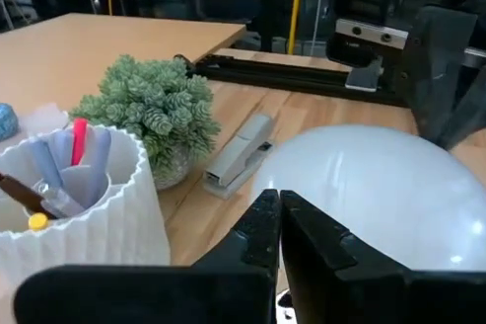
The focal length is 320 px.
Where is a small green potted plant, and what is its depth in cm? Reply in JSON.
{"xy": [153, 101], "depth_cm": 29.2}
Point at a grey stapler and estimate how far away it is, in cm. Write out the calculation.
Position in the image: (239, 160)
Opposite edges: (212, 192), (271, 119)
Apparent span = sqrt((271 - 212)**2 + (192 - 119)**2) = 94 px
Physical span ~ 11.7 cm
Distance = focal length * physical span / apparent span = 320 * 11.7 / 94 = 39.8 cm
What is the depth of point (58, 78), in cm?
66.3
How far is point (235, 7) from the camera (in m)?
2.075
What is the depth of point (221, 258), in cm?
6.1
